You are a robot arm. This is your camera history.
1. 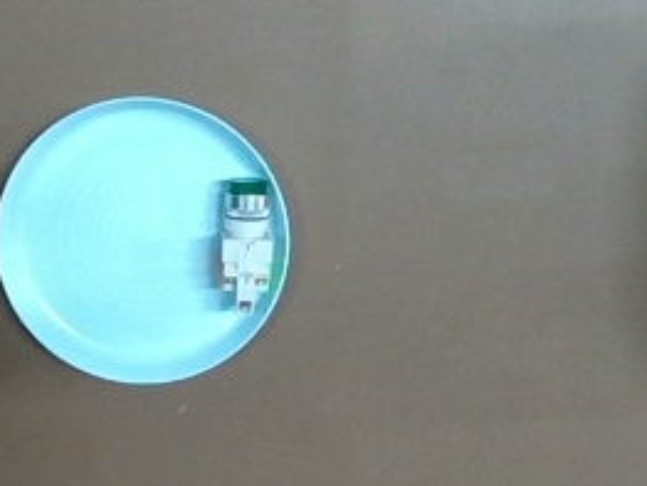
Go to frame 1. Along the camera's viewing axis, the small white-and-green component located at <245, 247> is 58.4 centimetres out.
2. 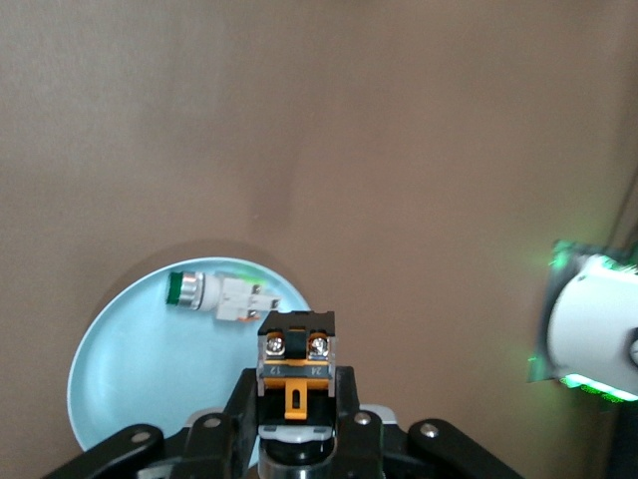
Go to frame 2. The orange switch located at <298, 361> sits 14.4 centimetres from the camera.
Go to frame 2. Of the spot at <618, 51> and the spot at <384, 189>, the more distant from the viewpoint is the spot at <618, 51>.
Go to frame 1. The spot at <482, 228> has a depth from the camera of 63.3 centimetres.
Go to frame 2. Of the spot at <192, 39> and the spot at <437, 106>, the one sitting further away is the spot at <437, 106>.
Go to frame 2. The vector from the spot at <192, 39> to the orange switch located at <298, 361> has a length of 24.4 centimetres.
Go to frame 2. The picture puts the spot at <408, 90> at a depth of 36.1 centimetres.
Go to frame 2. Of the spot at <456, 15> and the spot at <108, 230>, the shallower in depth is the spot at <108, 230>.
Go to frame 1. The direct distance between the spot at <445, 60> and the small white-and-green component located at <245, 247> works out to 17.0 centimetres.
